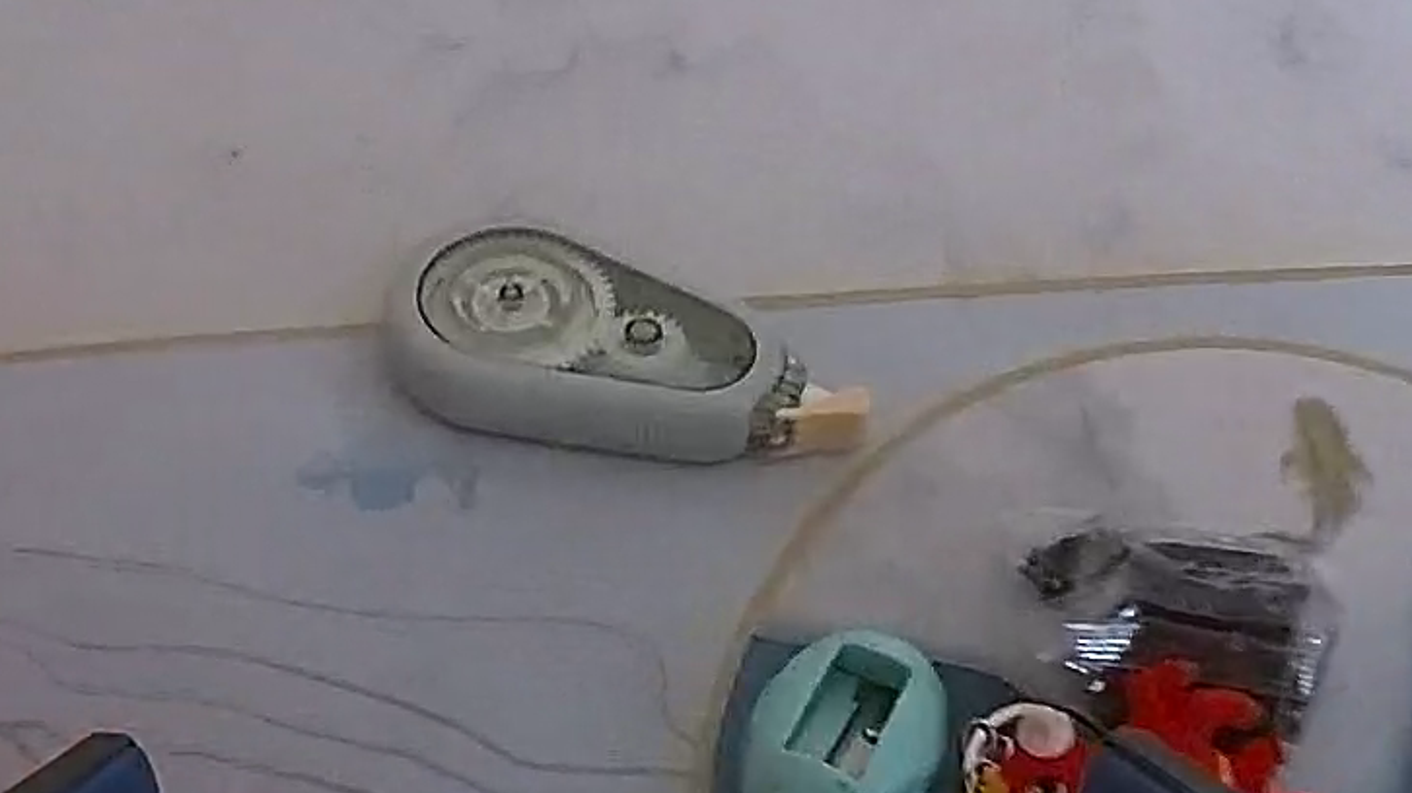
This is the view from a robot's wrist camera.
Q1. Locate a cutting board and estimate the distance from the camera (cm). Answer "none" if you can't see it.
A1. none

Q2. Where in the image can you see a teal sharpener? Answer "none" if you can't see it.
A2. (837, 739)

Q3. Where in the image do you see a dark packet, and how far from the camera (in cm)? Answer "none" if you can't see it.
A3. (1202, 607), 22 centimetres

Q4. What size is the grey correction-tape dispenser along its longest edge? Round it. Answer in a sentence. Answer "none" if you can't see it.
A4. My estimate is 9 centimetres.

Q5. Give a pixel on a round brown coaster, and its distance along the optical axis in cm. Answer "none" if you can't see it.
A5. none

